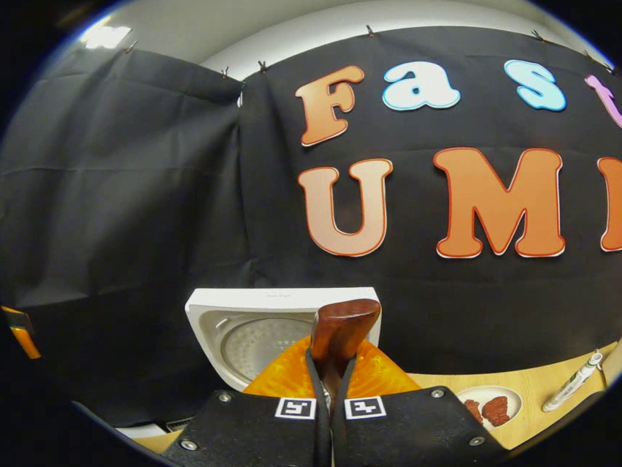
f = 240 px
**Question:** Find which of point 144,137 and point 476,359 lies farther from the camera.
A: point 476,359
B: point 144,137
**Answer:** B

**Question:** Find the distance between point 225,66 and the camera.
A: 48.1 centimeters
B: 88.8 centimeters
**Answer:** B

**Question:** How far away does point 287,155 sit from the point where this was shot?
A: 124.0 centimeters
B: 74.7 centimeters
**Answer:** B

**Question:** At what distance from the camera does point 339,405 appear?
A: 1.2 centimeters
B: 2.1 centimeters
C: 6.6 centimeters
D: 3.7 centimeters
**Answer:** C

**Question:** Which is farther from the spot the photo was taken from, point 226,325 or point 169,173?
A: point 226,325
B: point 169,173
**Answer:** B

